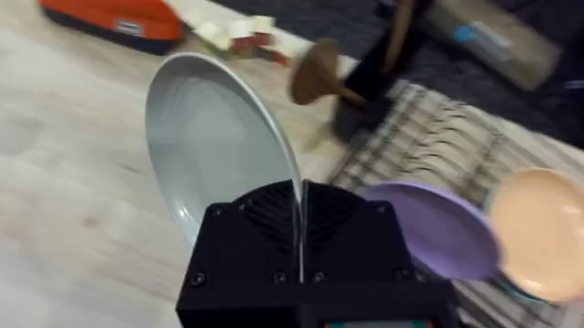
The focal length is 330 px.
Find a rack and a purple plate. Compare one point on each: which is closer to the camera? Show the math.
Rack: at (429, 145), depth ≈ 53.8 cm
Purple plate: at (442, 227), depth ≈ 39.9 cm
Comparison: 39.9 < 53.8
Answer: purple plate
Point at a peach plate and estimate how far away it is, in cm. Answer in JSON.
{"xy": [538, 231], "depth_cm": 46.3}
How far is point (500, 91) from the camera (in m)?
1.642
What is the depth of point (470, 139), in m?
0.550
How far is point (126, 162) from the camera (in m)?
0.473
